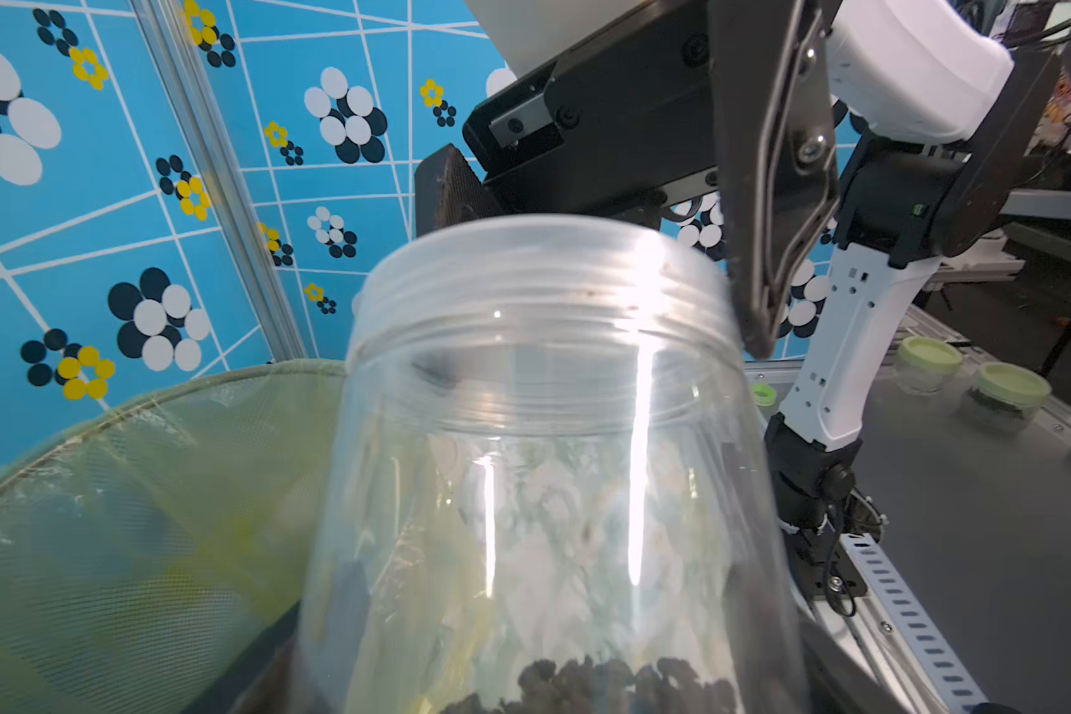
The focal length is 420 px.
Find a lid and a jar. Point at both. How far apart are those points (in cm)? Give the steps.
Lid: pixel (1008, 381), depth: about 61.8 cm
Jar: pixel (928, 360), depth: about 66.0 cm
Gap in the image plane: about 8.4 cm
Depth gap = 66.0 - 61.8 = 4.2 cm
Straight-line distance = sqrt(gap in the image plane^2 + depth gap^2) = sqrt(8.4^2 + 4.2^2) = 9.4 cm
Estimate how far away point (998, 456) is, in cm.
57.6
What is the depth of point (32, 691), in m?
0.255
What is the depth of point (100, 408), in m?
0.457
